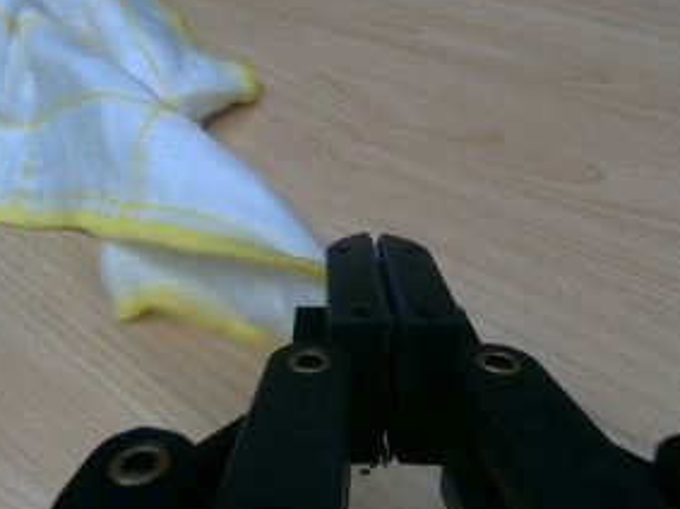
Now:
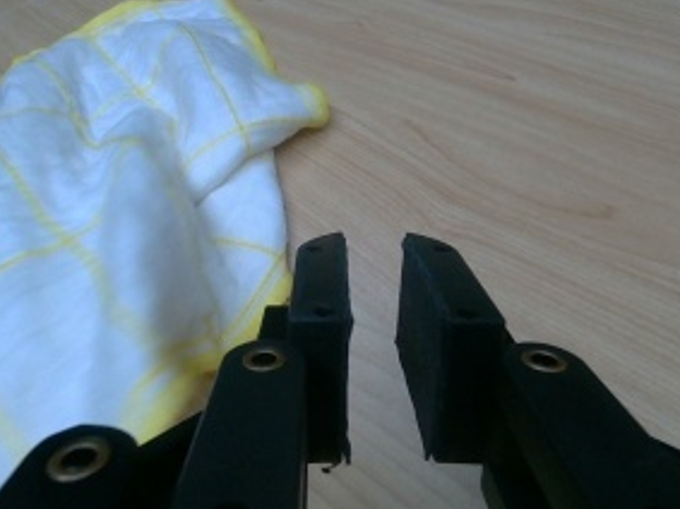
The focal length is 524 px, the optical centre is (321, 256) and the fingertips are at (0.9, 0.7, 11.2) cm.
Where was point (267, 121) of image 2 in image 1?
[196, 93]
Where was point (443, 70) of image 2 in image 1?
[356, 29]
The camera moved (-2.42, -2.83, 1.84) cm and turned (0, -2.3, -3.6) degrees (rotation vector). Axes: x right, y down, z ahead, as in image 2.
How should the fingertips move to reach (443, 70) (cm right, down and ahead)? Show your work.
In image 1: (356, 29)
Lens distortion: small
Corrected for the turn = (356, 29) rotated by (0, 2.3, 3.6) degrees = (391, 31)
Disparity in x = 391 - 443 = -52 px
Pixels from centre = 391 - 321 = 70 px
Depth = (focal length * move right - pixels from centre * move ahead) / disparity = (524 * (-2.42) - 70 * 1.84) / (-52) = (-1268.08 - 128.8) / (-52) = -1396.88 / (-52) = 26.9 cm
Right of the camera = (x - centre x) * depth / focal length = (443 - 321) * 26.9 / 524 = 6.3 cm
Down from the camera = (y - centre y) * depth / focal length = (70 - 256) * 26.9 / 524 = -9.5 cm
Offset = (right, down, depth) - fingertips = (6.3, -9.5, 26.9) - (0.9, 0.7, 11.2) = (5.4, -10.2, 15.7) cm
If I closed now, would that point be between the fingertips? no
